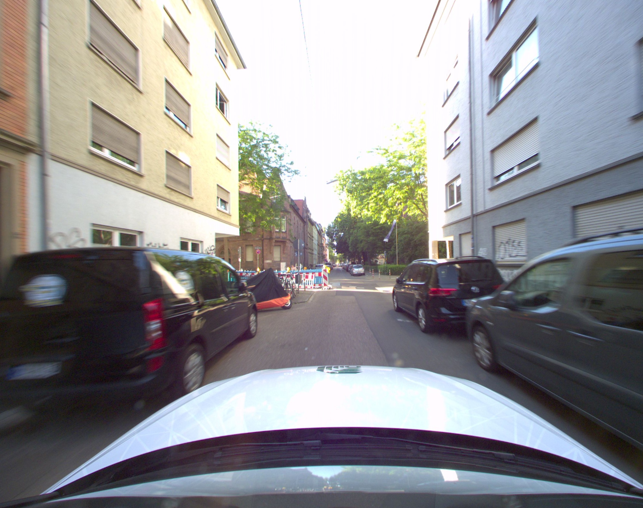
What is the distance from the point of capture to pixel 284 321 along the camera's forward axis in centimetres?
737

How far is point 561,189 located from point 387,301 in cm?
651

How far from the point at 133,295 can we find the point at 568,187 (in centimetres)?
889

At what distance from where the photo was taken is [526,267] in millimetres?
2956

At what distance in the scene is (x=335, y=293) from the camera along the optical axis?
13.9 m

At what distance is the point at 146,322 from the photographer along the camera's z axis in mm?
2703

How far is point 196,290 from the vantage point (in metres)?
3.39

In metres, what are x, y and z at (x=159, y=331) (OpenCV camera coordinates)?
(-1.60, 0.77, 2.75)

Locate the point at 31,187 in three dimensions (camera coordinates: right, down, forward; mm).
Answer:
(-6054, -1370, 6037)

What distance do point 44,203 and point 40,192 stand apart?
239 millimetres

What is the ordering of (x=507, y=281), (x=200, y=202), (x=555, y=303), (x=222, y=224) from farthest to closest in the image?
1. (x=222, y=224)
2. (x=200, y=202)
3. (x=507, y=281)
4. (x=555, y=303)

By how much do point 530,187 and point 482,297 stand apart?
5.94m

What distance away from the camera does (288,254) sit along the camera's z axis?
1379 inches

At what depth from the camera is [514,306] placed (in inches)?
119

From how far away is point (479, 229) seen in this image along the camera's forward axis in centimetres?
1045

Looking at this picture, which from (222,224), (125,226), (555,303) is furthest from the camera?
(222,224)

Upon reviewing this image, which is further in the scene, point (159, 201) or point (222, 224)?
point (222, 224)

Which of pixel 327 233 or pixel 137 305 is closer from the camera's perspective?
pixel 137 305

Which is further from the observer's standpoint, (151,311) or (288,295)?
(288,295)

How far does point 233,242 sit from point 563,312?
34.2m

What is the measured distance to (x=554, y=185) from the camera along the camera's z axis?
6688mm

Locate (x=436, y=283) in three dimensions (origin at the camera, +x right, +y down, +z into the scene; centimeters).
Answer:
(236, 59, 541)

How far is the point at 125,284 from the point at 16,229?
515cm
